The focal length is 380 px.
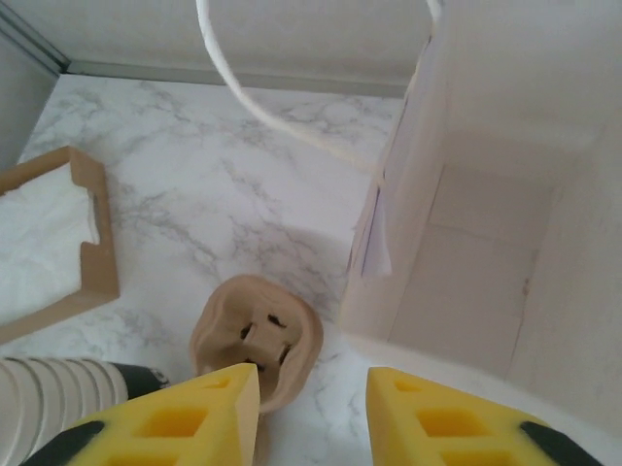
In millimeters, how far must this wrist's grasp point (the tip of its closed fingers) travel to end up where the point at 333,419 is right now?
315

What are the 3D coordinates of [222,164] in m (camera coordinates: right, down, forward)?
(-0.115, -0.093, 0.496)

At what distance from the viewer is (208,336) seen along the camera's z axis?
13.72 inches

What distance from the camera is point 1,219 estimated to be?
519 mm

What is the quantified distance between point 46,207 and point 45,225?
0.091 feet

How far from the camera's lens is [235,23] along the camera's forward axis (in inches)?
17.87

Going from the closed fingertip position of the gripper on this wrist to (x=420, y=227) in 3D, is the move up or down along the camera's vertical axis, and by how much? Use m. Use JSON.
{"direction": "up", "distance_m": 0.045}

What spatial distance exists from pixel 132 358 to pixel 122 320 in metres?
0.05

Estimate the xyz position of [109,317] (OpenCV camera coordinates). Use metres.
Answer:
(-0.249, 0.101, 0.471)

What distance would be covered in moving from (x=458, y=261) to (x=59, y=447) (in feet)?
1.24

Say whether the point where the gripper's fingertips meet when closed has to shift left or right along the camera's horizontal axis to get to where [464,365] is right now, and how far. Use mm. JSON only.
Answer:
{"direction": "right", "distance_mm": 143}

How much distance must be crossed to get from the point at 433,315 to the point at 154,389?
287 millimetres

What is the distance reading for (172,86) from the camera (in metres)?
0.56

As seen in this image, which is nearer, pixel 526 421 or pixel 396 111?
pixel 526 421

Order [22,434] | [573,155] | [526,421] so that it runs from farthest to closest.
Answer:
[573,155] > [22,434] > [526,421]

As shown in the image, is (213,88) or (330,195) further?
(213,88)

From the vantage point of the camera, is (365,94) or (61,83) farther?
(61,83)

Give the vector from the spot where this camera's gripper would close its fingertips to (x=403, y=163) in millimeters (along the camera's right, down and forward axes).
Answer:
(47, -73, 101)

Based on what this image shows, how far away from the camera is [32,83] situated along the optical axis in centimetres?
64.1

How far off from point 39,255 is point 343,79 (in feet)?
1.48

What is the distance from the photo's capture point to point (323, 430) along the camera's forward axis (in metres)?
0.37

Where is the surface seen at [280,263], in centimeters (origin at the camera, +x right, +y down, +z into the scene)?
(-3.4, 3.1, 43.5)

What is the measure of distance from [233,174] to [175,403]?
436 mm

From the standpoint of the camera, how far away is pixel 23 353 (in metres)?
0.49

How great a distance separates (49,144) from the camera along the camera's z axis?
0.59 meters

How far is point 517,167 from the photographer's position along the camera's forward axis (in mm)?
384

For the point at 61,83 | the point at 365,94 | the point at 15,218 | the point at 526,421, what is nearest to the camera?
the point at 526,421
